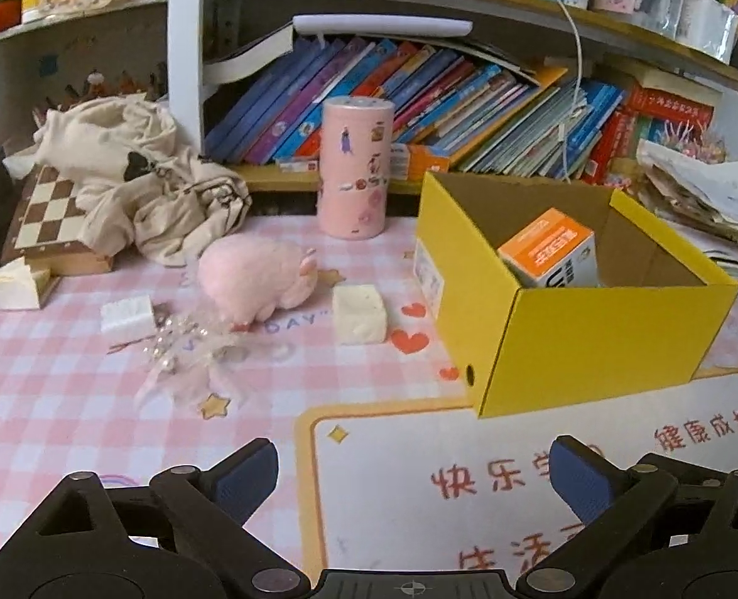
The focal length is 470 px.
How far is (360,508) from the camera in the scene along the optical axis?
0.908 ft

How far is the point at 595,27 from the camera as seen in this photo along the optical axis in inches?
22.00

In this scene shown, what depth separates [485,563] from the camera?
0.803 ft

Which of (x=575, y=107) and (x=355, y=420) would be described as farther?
(x=575, y=107)

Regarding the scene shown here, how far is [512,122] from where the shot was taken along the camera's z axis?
667 mm

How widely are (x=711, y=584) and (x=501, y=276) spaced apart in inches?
10.32

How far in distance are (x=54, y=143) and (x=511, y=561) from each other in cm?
57.6

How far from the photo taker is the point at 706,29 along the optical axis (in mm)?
490

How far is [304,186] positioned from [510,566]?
524mm

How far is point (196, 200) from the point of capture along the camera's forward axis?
1.740 ft

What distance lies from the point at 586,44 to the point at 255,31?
586mm

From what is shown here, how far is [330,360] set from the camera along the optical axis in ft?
1.282

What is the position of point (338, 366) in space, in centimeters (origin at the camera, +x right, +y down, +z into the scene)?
(-2.6, 5.5, 38.5)

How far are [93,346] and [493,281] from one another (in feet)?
1.159

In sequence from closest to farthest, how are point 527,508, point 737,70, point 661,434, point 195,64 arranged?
1. point 527,508
2. point 661,434
3. point 195,64
4. point 737,70

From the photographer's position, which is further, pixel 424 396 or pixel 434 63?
pixel 434 63

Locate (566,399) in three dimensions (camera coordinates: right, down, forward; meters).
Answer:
(0.161, 0.081, 0.353)

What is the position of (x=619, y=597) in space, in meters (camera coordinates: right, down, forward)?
(0.033, 0.040, 0.048)

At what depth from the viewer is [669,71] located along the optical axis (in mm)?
620

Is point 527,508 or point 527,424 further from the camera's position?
point 527,424

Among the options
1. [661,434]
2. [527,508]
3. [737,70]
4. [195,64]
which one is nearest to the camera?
[527,508]

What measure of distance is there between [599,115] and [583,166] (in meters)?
0.099

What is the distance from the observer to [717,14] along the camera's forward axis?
0.471 meters
